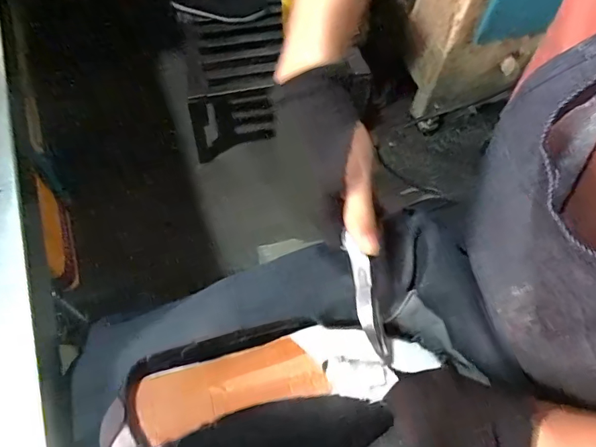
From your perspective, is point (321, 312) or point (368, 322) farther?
point (321, 312)

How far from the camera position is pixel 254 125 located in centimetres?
130.1

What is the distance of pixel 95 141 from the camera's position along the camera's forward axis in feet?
3.490

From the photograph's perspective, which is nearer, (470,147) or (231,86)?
(231,86)

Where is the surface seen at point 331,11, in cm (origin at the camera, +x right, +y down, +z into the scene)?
(2.1, -13.7, 28.5)

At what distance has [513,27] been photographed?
3.631 ft

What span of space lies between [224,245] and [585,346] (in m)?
1.198

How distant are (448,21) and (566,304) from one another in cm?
99.4

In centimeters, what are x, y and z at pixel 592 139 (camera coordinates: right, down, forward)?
(15.8, -4.5, 23.7)

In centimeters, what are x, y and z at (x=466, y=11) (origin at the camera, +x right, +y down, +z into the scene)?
(39.3, -49.5, 103.1)

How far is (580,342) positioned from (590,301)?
0.103 feet

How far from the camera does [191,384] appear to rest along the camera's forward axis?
302mm

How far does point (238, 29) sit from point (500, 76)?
2.417 ft

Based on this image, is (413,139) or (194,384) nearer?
(194,384)

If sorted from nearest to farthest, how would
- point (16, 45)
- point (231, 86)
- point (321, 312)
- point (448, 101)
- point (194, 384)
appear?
point (194, 384) < point (321, 312) < point (16, 45) < point (231, 86) < point (448, 101)

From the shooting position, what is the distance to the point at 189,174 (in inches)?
49.62

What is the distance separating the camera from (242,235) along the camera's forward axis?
4.658 feet

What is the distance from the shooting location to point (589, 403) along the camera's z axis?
307mm

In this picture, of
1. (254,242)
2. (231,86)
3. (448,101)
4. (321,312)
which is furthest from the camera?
(254,242)

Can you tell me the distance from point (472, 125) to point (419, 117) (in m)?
0.173

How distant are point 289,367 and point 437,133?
116.7 centimetres

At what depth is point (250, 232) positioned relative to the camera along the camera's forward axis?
4.707 ft

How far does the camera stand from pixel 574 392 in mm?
314
